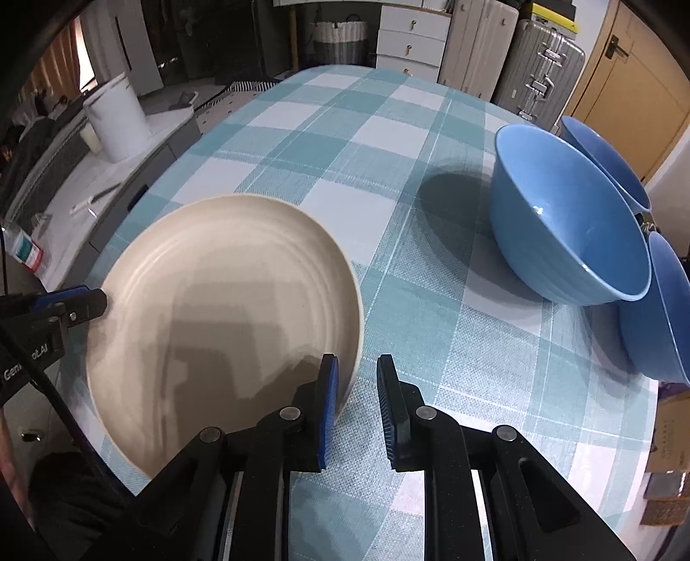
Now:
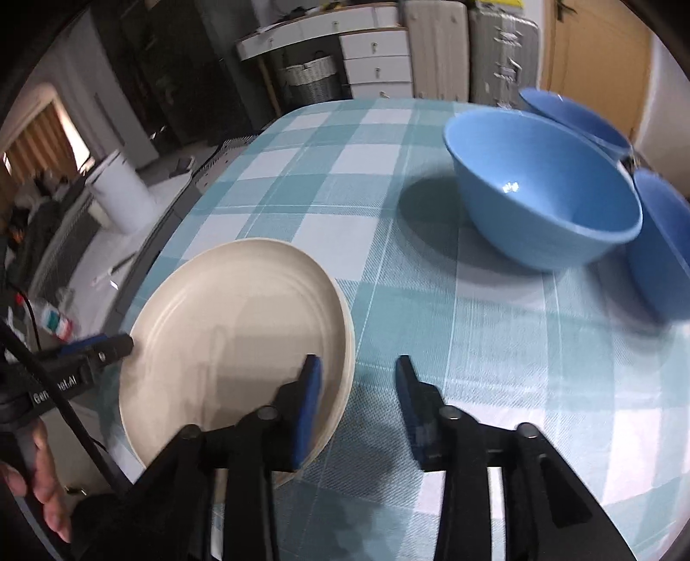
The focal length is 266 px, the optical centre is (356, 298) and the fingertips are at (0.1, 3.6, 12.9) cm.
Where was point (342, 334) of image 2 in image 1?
[351, 325]
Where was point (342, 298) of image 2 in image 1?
[357, 286]
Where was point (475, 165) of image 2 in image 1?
[519, 181]
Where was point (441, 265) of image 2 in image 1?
[452, 267]
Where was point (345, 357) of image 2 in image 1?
[357, 353]
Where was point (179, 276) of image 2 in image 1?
[169, 223]
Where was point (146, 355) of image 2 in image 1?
[119, 309]
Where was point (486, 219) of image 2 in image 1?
[508, 233]
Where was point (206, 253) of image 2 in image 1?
[204, 202]
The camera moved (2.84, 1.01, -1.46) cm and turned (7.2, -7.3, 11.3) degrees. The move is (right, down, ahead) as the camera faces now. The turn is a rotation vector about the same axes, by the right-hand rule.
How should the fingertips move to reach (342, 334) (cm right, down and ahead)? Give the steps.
Same point in image 1: (351, 325)
Lens distortion: small
Without the rotation = (351, 325) rotated by (-7.2, 7.3, -11.3) degrees = (394, 357)
Disparity in x = 394 - 342 = 52 px
Pixels from centre = 394 - 356 = 38 px
Depth = (focal length * move right - pixels from centre * move ahead) / disparity = (266 * 2.84 - 38 * (-1.46)) / 52 = (755.44 - (-55.48)) / 52 = 810.92 / 52 = 15.6 cm
Right of the camera = (x - centre x) * depth / focal length = (342 - 356) * 15.6 / 266 = -0.8 cm
Down from the camera = (y - centre y) * depth / focal length = (334 - 298) * 15.6 / 266 = 2.1 cm
From the fingertips = (right, down, depth) - fingertips = (-0.8, 2.1, 15.6) - (0.1, 3.6, 12.9) = (-0.9, -1.5, 2.7) cm
Between the fingers? no
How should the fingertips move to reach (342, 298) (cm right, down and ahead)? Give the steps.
Same point in image 1: (357, 286)
Lens distortion: small
Without the rotation = (357, 286) rotated by (-7.2, 7.3, -11.3) degrees = (392, 316)
Disparity in x = 392 - 342 = 50 px
Pixels from centre = 392 - 356 = 36 px
Depth = (focal length * move right - pixels from centre * move ahead) / disparity = (266 * 2.84 - 36 * (-1.46)) / 50 = (755.44 - (-52.56)) / 50 = 808 / 50 = 16.2 cm
Right of the camera = (x - centre x) * depth / focal length = (342 - 356) * 16.2 / 266 = -0.9 cm
Down from the camera = (y - centre y) * depth / focal length = (298 - 298) * 16.2 / 266 = 0.0 cm
From the fingertips = (right, down, depth) - fingertips = (-0.9, 0.0, 16.2) - (0.1, 3.6, 12.9) = (-1.0, -3.6, 3.3) cm
Between the fingers? no
